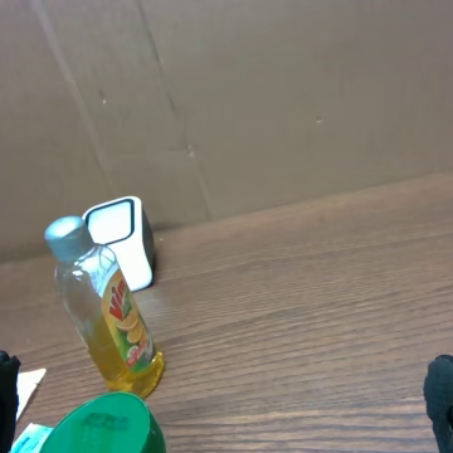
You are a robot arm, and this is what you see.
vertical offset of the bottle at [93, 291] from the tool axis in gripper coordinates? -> It's 10.6 centimetres down.
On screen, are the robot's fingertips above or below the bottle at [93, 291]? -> In the image, the robot's fingertips are below the bottle at [93, 291].
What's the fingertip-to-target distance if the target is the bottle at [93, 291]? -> Estimated at 24.4 centimetres.
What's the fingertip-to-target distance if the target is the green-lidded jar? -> Estimated at 16.7 centimetres.
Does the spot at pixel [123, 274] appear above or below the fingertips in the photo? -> In the photo, the spot at pixel [123, 274] is above the fingertips.
